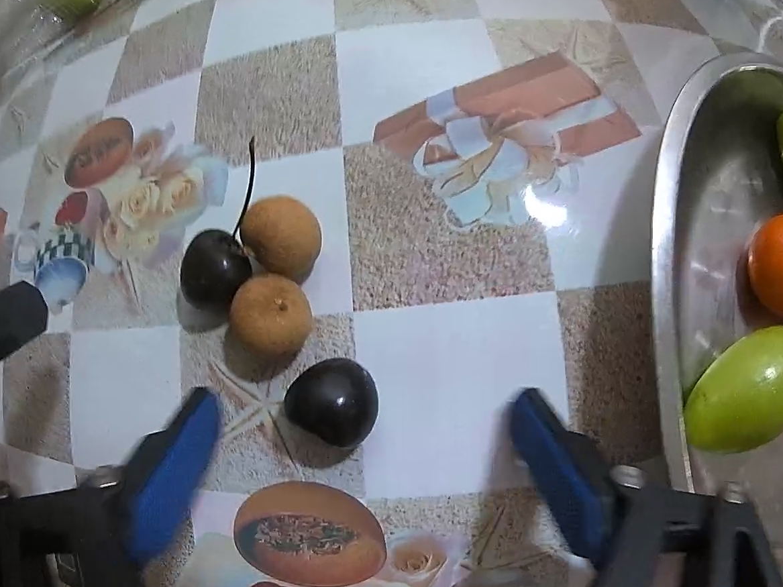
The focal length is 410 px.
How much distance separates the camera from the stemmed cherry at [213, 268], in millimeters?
125
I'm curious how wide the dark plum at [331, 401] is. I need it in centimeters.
2.5
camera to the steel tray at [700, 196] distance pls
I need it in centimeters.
11.5
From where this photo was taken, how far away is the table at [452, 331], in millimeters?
126
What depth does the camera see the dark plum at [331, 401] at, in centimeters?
10.8
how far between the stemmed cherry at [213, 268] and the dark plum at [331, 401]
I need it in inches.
2.2
